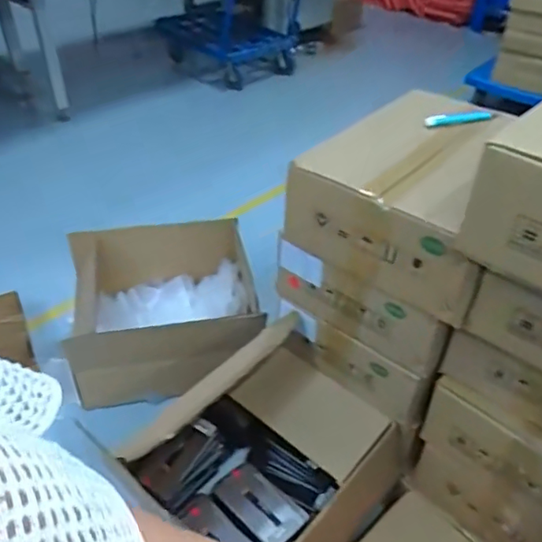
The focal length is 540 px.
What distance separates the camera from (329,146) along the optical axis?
83.8cm

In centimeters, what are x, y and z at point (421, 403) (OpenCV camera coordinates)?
(25.5, 22.5, 91.3)

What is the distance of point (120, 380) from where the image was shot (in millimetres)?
1204

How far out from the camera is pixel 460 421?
0.88 meters

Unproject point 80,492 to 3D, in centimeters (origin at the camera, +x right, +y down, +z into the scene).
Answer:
(-6.6, 7.7, 18.6)

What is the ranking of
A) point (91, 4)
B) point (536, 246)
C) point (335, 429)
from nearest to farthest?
point (536, 246)
point (335, 429)
point (91, 4)

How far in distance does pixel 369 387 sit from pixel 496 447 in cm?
21.9

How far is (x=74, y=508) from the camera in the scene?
0.584 feet

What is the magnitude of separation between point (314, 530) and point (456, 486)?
10.63 inches

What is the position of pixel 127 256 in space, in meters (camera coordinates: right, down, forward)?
(-0.352, -0.036, 1.322)

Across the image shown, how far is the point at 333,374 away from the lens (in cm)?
102.9

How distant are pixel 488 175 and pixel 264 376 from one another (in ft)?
1.99

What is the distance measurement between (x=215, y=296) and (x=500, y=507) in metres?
0.72

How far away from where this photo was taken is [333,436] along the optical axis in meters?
1.06

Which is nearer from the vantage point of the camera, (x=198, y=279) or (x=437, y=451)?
(x=437, y=451)

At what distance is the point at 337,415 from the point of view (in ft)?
3.49

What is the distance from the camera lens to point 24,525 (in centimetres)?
15.7

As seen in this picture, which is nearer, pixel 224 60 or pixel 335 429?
pixel 335 429

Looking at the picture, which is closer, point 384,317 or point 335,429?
point 384,317

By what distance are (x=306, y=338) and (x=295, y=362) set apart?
79 mm

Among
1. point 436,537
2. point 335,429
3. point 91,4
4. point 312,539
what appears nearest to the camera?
point 312,539

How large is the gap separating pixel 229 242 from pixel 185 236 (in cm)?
11.7

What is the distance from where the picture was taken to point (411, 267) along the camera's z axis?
739 mm
